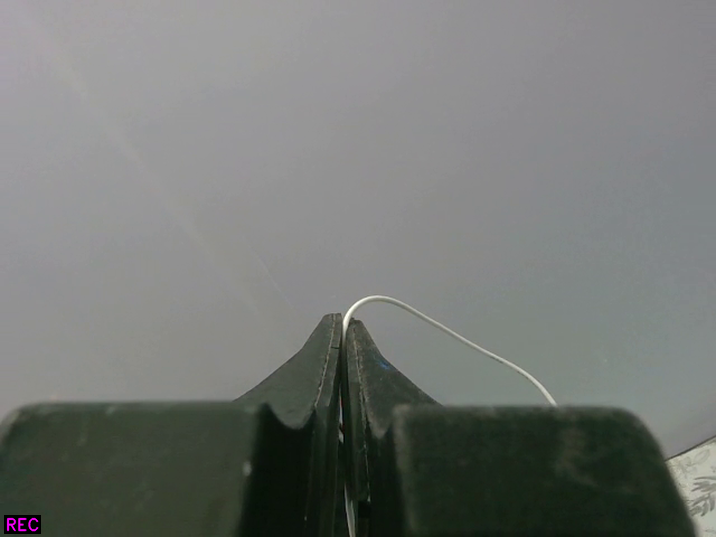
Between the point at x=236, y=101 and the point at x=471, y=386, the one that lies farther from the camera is the point at x=471, y=386.
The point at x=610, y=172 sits 0.393 m from the camera.
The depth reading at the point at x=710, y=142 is 0.378 m.
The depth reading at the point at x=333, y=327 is 0.128 m.
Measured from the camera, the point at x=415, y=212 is 0.419 m away.
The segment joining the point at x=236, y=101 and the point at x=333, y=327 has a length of 0.334 m.
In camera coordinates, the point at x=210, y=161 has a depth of 0.418 m.
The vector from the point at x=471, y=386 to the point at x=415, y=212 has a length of 0.202 m.
